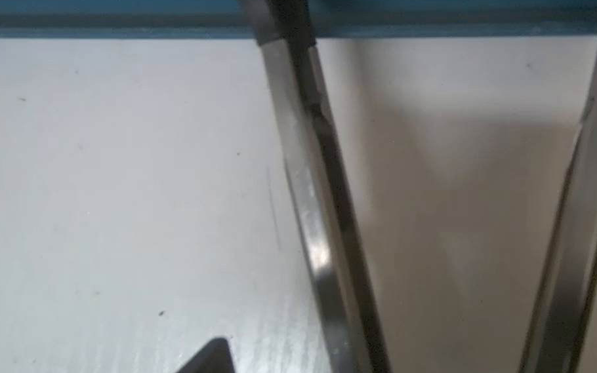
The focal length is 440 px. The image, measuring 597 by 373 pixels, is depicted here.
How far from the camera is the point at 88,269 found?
0.514 feet

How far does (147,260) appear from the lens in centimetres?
14.9

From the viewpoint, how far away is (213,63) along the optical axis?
138 mm

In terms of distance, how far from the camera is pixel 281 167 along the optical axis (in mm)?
132

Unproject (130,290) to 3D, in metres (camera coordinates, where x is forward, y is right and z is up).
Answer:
(0.152, -0.046, -0.027)

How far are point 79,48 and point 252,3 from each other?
85mm

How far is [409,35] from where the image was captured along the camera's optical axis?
11.0 cm

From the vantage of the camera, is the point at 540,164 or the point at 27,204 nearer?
the point at 540,164

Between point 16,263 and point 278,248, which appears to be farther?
point 16,263

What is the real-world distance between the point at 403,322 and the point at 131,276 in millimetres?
81

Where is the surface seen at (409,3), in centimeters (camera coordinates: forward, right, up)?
(11.2, 3.0, 4.6)

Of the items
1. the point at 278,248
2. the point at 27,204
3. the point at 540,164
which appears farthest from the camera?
the point at 27,204

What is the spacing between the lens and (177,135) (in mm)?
144

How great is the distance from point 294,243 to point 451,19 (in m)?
0.073

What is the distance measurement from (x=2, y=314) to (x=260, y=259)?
0.084 m

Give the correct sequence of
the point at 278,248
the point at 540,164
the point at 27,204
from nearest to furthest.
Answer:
1. the point at 540,164
2. the point at 278,248
3. the point at 27,204

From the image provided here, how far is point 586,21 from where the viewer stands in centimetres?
9.4

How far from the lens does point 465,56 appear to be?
11.0 cm

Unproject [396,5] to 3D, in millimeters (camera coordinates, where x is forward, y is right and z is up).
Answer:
(113, 26, 46)

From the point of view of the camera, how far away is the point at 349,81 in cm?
12.3

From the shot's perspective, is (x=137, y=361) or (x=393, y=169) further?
(x=137, y=361)

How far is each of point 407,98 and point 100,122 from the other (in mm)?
95

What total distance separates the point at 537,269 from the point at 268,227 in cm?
7.4
